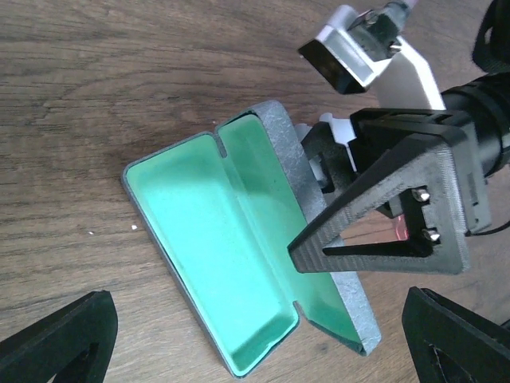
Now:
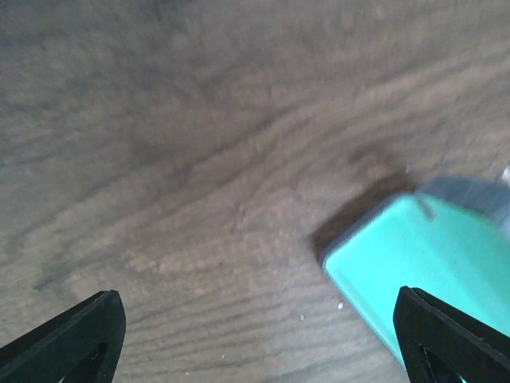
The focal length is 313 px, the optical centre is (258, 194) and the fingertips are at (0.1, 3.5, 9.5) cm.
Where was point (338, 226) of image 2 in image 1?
[147, 151]
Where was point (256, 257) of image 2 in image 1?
[51, 159]
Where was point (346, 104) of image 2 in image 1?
[174, 52]
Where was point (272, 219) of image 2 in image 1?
[80, 125]
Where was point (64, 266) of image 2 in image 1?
out of view
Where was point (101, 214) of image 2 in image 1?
out of view
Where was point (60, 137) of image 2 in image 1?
out of view
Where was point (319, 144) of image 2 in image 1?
[144, 75]
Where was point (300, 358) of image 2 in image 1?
[77, 278]
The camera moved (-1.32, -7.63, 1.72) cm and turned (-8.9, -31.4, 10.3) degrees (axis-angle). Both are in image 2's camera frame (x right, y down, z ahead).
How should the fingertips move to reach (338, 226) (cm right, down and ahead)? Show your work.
Match in image 1: (147, 151)
Lens distortion: small
Without the rotation = (147, 151) rotated by (8.9, 31.4, -10.3) degrees = (312, 107)
Parallax in y = 107 - 226 = -119 px
Pixels from centre = 107 - 194 = -87 px
Depth = (focal length · move down - pixels from centre · move ahead) / parallax = (313 · (-7.63) - (-87) · 1.72) / (-119) = (-2388.19 - (-149.64)) / (-119) = -2238.55 / (-119) = 18.8 cm
Right of the camera = (x - centre x) · depth / focal length = (338 - 258) · 18.8 / 313 = 4.8 cm
Down from the camera = (y - centre y) · depth / focal length = (226 - 194) · 18.8 / 313 = 1.9 cm
Offset = (right, down, depth) - fingertips = (4.8, 1.9, 18.8) - (0.1, 3.5, 9.5) = (4.7, -1.6, 9.3) cm
If I closed now, would that point be between the fingertips? no
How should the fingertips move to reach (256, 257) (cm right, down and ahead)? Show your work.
Match in image 1: (51, 159)
Lens distortion: small
Without the rotation = (51, 159) rotated by (8.9, 31.4, -10.3) degrees = (238, 136)
Parallax in y = 136 - 257 = -121 px
Pixels from centre = 136 - 194 = -58 px
Depth = (focal length · move down - pixels from centre · move ahead) / parallax = (313 · (-7.63) - (-58) · 1.72) / (-121) = (-2388.19 - (-99.76)) / (-121) = -2288.43 / (-121) = 18.9 cm
Right of the camera = (x - centre x) · depth / focal length = (256 - 258) · 18.9 / 313 = -0.1 cm
Down from the camera = (y - centre y) · depth / focal length = (257 - 194) · 18.9 / 313 = 3.8 cm
Offset = (right, down, depth) - fingertips = (-0.1, 3.8, 18.9) - (0.1, 3.5, 9.5) = (-0.2, 0.3, 9.4) cm
If I closed now, would that point be between the fingertips? no
